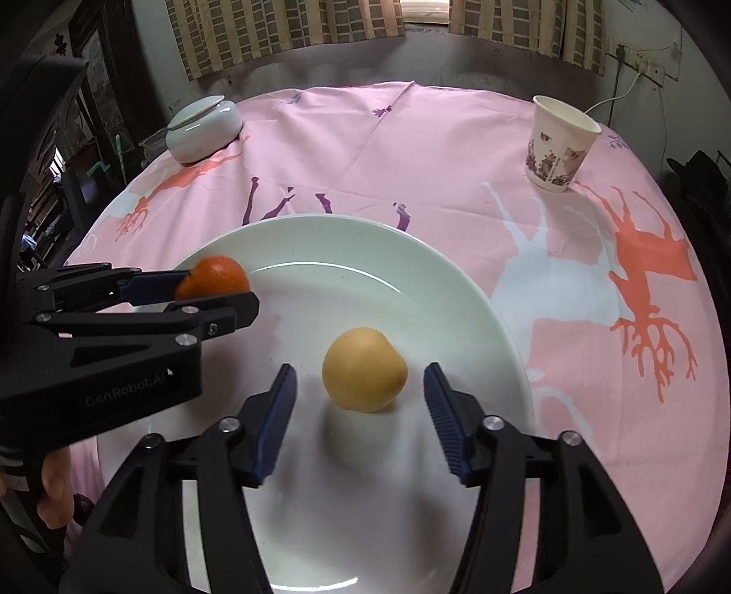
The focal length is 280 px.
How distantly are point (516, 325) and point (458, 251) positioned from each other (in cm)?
6.7

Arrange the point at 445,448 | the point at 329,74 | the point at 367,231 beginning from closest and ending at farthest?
the point at 445,448 < the point at 367,231 < the point at 329,74

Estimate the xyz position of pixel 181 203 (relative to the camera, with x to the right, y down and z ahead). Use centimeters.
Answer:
(-22.8, -12.0, 28.7)

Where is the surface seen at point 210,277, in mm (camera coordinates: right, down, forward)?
(-78, -11, 130)

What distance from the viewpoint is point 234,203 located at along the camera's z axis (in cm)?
26.2

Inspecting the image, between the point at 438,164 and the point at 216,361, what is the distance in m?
0.264

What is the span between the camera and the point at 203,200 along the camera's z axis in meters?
0.276

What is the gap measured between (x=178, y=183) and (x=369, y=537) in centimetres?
46.3

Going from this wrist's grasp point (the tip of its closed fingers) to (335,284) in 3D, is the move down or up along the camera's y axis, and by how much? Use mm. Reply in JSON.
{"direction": "up", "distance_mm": 45}

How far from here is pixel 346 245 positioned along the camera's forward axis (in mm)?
173

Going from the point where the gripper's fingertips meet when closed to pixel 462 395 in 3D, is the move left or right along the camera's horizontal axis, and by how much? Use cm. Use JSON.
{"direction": "right", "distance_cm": 3.5}

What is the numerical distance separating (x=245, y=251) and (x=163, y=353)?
0.438 feet

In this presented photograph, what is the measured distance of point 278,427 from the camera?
0.087 metres

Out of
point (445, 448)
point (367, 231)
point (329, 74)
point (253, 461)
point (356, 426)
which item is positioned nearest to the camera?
point (253, 461)

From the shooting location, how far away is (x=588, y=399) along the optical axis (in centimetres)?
11.7

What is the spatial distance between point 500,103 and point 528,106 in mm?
58

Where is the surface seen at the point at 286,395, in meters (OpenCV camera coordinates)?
(-0.030, 0.038, 0.103)

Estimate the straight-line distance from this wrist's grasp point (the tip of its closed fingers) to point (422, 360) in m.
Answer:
0.034

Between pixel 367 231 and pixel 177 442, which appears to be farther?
pixel 367 231

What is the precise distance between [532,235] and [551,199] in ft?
0.211

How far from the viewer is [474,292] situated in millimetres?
134

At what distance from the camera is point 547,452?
65 millimetres

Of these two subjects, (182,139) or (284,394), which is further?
(182,139)

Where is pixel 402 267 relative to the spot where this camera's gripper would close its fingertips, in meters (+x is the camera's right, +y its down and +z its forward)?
(0.022, -0.055, 0.030)

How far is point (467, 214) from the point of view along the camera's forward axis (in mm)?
211

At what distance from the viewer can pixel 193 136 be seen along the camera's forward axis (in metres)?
0.325

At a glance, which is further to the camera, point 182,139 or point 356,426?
point 182,139
